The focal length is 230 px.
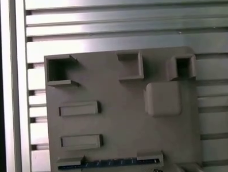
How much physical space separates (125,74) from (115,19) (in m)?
0.09

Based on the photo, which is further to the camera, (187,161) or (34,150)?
(34,150)

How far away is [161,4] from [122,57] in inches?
4.16

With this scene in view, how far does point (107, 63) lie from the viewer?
1.088 ft

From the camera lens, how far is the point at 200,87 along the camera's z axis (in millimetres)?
328

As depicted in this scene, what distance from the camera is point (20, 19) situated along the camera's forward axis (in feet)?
1.16

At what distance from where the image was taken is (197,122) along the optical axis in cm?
31.8

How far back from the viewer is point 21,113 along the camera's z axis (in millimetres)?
343

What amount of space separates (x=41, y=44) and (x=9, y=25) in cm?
5.6

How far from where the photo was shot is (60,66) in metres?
0.34

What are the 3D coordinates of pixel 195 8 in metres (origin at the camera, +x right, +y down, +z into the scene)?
(0.124, -0.116, 0.336)

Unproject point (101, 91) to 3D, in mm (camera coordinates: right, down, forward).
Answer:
(-17, 9, 329)

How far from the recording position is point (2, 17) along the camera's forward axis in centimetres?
35.5

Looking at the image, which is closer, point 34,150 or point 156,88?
point 156,88

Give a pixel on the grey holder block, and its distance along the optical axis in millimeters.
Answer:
[125, 121], 324 millimeters

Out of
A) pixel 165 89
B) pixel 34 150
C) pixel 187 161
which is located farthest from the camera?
pixel 34 150

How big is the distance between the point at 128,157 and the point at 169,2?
0.771ft

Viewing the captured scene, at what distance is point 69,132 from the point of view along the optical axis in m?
0.33
